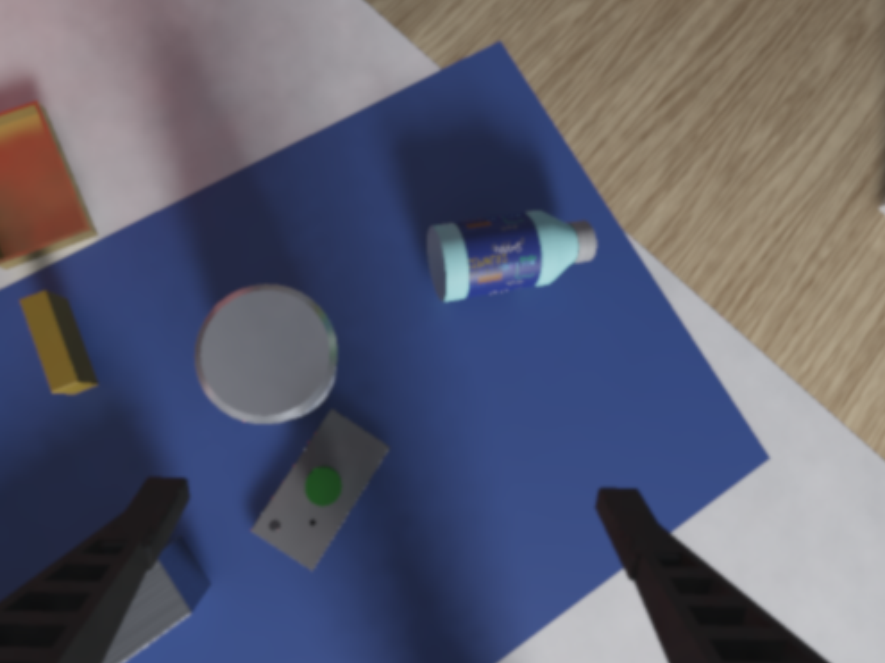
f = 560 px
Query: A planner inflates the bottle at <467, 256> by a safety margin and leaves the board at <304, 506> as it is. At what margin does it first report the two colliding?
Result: Around 10.6 centimeters
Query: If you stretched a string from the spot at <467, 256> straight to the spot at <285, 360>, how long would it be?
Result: Around 14.6 centimeters
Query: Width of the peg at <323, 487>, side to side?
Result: Around 2.5 centimeters
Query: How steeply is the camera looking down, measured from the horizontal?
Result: Around 77 deg
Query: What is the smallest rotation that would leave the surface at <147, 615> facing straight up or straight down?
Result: Around 0 deg
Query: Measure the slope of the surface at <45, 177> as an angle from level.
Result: Around 0 deg
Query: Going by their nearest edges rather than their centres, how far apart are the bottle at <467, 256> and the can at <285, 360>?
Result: Around 8.3 centimeters
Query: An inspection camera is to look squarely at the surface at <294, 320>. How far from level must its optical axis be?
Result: Around 90 deg
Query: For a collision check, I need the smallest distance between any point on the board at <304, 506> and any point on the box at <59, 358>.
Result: Around 14.1 centimeters
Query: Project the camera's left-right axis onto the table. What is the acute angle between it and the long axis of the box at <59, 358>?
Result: Around 66 deg
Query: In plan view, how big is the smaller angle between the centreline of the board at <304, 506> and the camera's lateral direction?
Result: Around 58 deg
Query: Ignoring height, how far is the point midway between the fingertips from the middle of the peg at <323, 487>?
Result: Around 3.8 centimeters
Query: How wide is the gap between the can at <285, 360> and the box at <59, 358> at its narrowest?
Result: Around 8.7 centimeters
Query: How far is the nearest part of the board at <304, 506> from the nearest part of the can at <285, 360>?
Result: Around 0.8 centimeters
